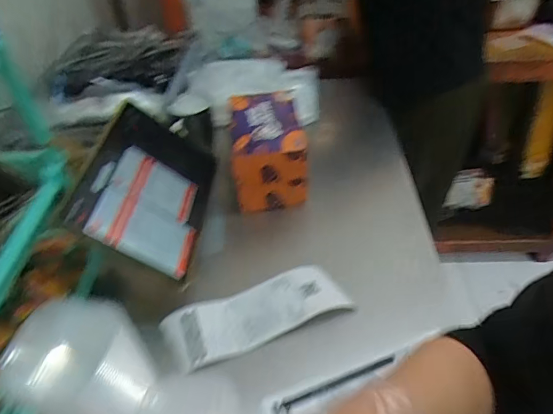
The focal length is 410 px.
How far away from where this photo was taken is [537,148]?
1645 mm

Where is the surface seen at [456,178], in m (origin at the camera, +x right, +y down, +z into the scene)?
(0.705, -0.112, 1.603)

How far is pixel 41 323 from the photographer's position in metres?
0.32

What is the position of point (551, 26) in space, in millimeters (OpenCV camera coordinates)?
(786, -517, 1172)

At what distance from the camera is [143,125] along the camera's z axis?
2.124 feet

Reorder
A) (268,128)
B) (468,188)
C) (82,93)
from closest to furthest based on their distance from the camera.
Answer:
(268,128), (82,93), (468,188)

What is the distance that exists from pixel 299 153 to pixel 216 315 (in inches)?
10.10

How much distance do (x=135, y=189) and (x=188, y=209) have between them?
3.16 inches

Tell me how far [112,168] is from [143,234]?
95 millimetres

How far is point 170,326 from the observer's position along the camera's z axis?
516 mm

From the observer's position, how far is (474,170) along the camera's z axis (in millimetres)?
1614

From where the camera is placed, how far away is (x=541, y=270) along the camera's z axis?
1.61 meters

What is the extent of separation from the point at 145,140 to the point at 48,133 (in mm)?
228

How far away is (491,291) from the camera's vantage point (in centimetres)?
161.6

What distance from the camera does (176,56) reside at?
0.92 meters

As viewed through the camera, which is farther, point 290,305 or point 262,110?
point 262,110

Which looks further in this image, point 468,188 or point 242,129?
point 468,188

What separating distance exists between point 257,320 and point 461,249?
4.334 feet

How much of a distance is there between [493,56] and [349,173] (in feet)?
1.56

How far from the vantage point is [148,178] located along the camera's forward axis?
0.56 metres

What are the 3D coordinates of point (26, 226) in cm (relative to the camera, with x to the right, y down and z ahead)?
(-24.9, 1.9, 40.8)

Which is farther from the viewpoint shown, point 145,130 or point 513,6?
point 513,6

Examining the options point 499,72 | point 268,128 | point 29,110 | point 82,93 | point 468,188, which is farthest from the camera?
point 468,188
